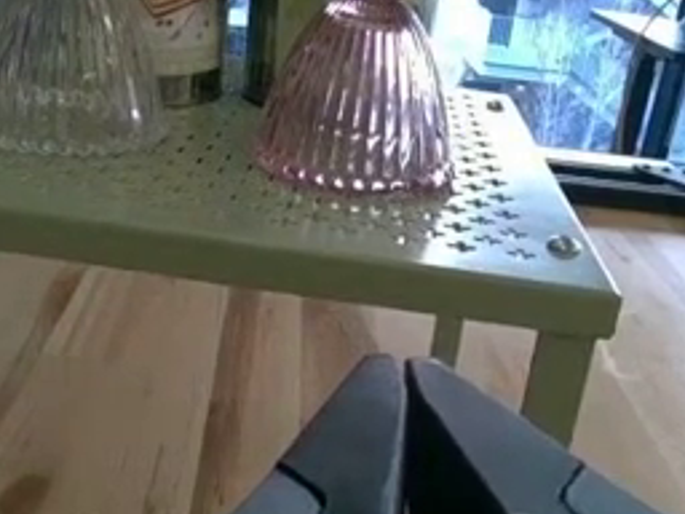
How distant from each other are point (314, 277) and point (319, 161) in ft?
0.182

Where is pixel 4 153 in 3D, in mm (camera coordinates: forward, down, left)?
(235, -28, 93)

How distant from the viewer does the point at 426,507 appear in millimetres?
88

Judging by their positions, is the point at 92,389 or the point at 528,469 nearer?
the point at 528,469

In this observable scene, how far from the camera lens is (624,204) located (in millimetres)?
783

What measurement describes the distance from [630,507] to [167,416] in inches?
13.64

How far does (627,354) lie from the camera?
52.2 cm

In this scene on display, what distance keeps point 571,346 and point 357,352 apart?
0.269 m

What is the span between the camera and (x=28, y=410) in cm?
38.2

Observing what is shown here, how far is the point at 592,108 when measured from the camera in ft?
12.170

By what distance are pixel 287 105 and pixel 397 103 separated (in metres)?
0.033

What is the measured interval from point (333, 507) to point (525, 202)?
0.203 meters

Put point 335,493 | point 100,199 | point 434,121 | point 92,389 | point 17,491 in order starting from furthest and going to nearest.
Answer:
point 92,389, point 17,491, point 434,121, point 100,199, point 335,493

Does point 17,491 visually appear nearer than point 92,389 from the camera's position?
Yes

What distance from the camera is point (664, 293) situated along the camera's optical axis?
61.7 centimetres

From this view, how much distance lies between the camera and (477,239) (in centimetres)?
22.2

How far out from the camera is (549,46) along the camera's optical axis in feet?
12.052

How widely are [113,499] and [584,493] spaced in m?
0.300

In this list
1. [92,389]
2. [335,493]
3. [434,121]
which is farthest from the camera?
[92,389]

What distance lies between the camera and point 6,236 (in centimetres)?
19.9

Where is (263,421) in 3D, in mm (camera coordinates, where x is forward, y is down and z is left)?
(400, 75, 36)

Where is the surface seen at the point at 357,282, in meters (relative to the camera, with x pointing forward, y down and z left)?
(0.202, 0.006, -0.003)

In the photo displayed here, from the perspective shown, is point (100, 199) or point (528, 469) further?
point (100, 199)
